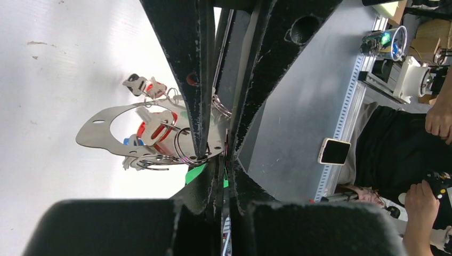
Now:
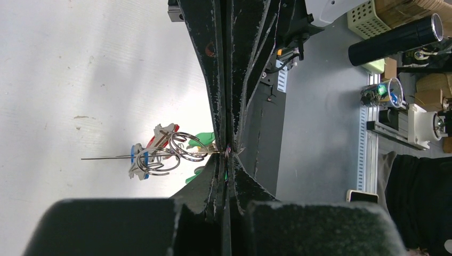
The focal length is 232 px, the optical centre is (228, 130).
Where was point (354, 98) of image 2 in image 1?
[354, 44]
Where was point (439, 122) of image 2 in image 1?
[428, 79]
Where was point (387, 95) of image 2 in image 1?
[389, 46]
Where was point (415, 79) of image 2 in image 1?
[418, 23]
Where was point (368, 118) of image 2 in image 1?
[362, 67]
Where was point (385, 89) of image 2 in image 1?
[389, 38]
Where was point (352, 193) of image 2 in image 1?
[328, 141]
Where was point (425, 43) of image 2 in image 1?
out of view
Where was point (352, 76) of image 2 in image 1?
[358, 17]
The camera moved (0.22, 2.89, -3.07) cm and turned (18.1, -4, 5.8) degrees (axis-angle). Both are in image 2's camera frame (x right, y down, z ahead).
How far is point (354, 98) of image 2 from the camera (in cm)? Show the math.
Match in image 1: (354, 44)
Lens distortion: small
With the camera's turn undone = (354, 44) rotated by (-18.1, 4, -5.8) degrees = (360, 107)
Disparity in y = 107 - 98 = 9 px, too small to triangulate
Depth ≈ 72.0 cm
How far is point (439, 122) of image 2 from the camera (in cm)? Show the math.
Match in image 1: (428, 79)
Lens distortion: small
With the camera's turn undone = (428, 79) rotated by (-18.1, 4, -5.8) degrees = (448, 131)
Disparity in x = 448 - 439 = 9 px, too small to triangulate
Depth ≈ 85.8 cm
